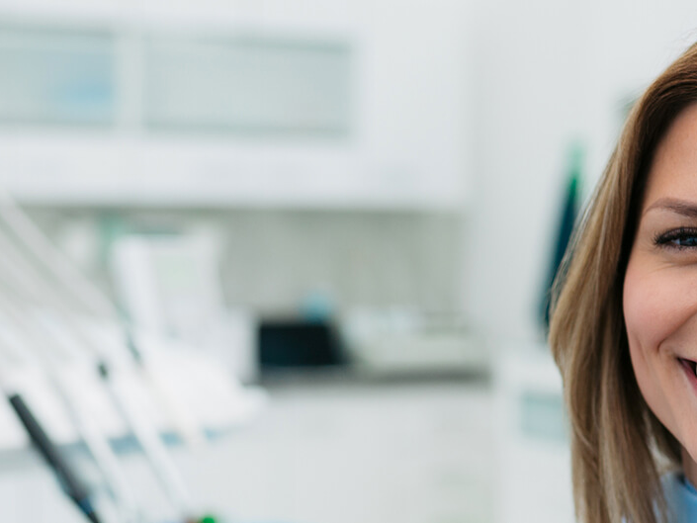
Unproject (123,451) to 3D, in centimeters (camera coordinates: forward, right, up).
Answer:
(111, -25, -21)

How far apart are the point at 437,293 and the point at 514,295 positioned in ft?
1.96

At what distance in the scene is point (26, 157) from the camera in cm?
287

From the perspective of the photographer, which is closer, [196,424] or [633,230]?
[633,230]

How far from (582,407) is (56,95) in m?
2.42

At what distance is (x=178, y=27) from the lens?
119 inches

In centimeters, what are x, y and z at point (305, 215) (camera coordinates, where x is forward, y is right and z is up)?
(362, -15, 17)

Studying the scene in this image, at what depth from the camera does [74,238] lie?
3265 mm

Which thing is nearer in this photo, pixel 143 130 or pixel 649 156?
pixel 649 156

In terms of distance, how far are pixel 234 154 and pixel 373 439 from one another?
96cm

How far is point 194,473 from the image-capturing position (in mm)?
2622

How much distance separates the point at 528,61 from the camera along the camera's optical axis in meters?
3.19

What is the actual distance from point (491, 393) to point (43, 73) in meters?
1.67

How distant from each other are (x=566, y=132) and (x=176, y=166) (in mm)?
1165

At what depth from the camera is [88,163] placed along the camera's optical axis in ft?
9.64

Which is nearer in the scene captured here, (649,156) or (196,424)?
(649,156)

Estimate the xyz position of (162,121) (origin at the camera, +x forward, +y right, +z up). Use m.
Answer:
(3.02, -0.55, 0.42)

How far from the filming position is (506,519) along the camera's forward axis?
255 centimetres

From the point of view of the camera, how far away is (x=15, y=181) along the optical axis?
9.44ft

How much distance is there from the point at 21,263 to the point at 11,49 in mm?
1809

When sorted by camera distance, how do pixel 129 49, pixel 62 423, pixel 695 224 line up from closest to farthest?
1. pixel 695 224
2. pixel 62 423
3. pixel 129 49

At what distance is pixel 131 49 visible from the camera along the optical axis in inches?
118

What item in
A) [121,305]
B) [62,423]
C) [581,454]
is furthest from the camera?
[121,305]
